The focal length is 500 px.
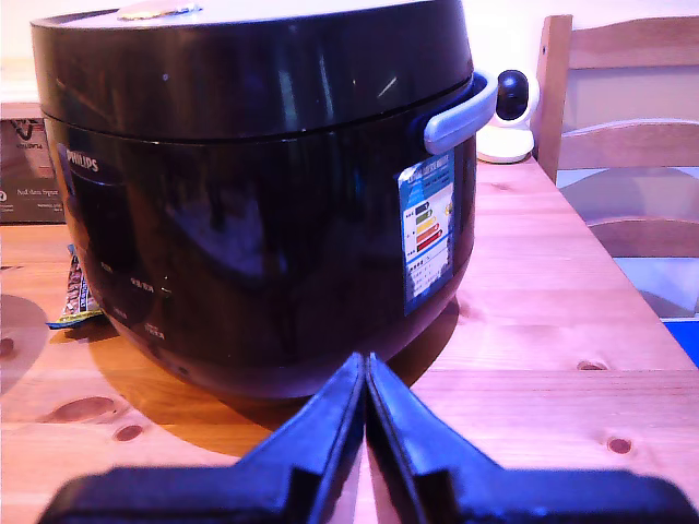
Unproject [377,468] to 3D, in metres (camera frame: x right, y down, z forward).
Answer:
(0.004, 0.044, 0.106)

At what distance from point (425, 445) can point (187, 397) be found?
274 millimetres

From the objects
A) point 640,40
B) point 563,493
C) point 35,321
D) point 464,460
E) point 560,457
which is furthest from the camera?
point 640,40

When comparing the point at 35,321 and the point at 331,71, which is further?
the point at 35,321

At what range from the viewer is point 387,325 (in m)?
0.26

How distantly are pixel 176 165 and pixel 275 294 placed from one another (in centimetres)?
6.9

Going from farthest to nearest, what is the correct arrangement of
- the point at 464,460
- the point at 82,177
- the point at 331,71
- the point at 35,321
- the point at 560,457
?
the point at 35,321 → the point at 560,457 → the point at 82,177 → the point at 331,71 → the point at 464,460

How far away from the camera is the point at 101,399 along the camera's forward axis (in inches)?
12.86

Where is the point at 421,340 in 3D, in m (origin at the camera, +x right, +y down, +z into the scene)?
(0.047, 0.057, 0.360)

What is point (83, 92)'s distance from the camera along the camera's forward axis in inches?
8.24

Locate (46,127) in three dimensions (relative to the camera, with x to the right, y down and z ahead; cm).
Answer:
(-15.6, -6.8, 25.1)

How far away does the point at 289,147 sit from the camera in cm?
19.9

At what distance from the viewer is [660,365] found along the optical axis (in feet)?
1.07

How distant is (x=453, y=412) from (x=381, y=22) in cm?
21.9

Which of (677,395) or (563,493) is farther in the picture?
(677,395)

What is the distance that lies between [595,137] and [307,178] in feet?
1.97

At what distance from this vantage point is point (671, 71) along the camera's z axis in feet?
2.14

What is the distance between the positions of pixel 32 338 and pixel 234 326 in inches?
9.66

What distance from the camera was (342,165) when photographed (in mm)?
209

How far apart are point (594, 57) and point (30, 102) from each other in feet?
2.14

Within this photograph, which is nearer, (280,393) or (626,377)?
(280,393)

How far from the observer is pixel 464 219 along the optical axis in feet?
0.95

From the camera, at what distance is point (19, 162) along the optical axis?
53.0 cm
